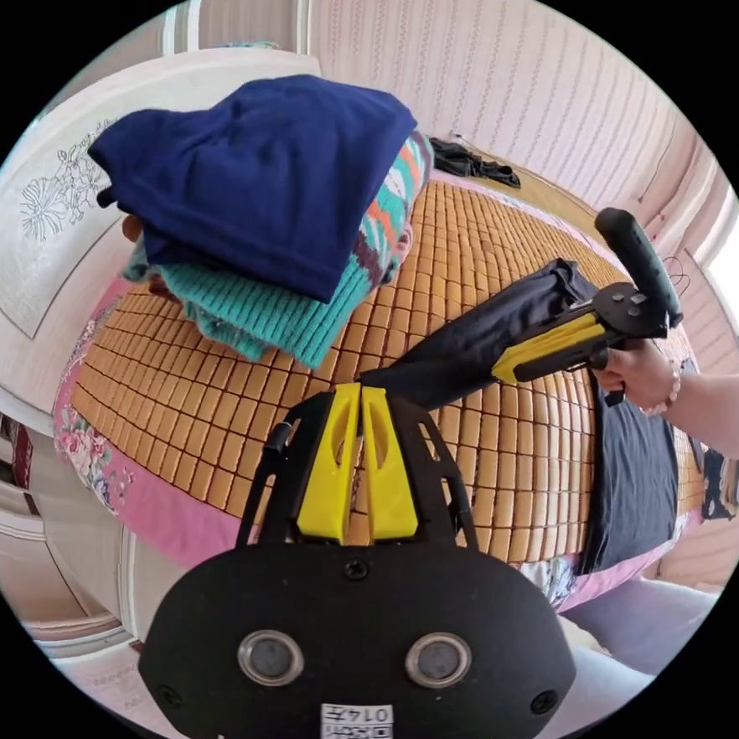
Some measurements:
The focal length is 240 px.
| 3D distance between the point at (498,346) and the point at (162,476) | 42.5 cm. |
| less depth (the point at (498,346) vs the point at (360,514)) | The point at (360,514). |
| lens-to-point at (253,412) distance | 22.3 cm. |
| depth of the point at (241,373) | 24.1 cm. |
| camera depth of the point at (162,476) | 18.0 cm. |
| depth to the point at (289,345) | 17.1 cm. |
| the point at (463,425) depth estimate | 23.0 cm. |
